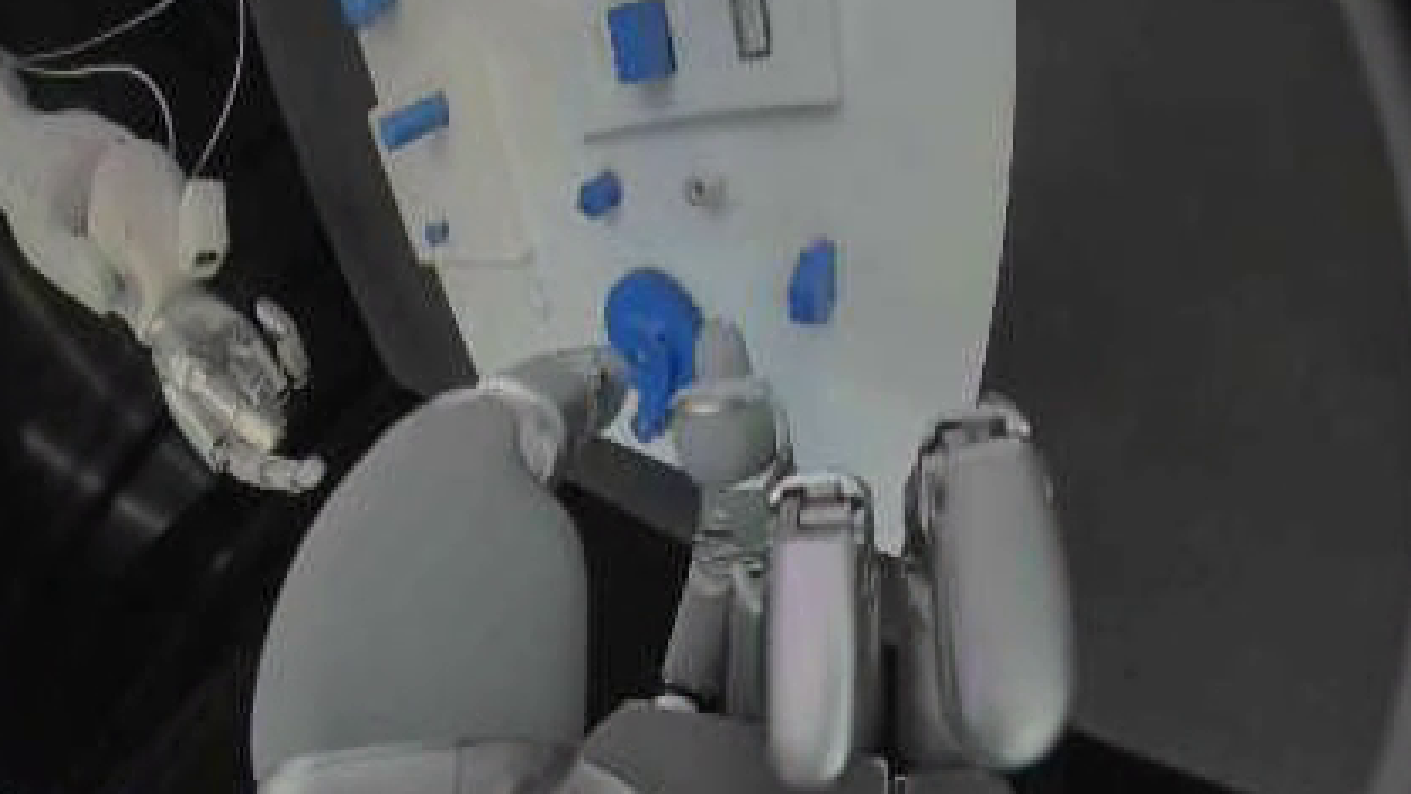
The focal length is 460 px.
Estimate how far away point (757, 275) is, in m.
0.18
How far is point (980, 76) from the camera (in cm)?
9.2
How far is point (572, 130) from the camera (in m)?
0.19
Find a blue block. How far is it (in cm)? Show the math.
Position in the image: (639, 35)
Edge pixels: (634, 0), (647, 80)
Size in the image = √((647 − 634)² + (80 − 0)²) = 81 px
Real size ≈ 2.3 cm
Distance from the camera = focal length × real size ÷ size in the image = 460 × 2.3 ÷ 81 = 13.1 cm
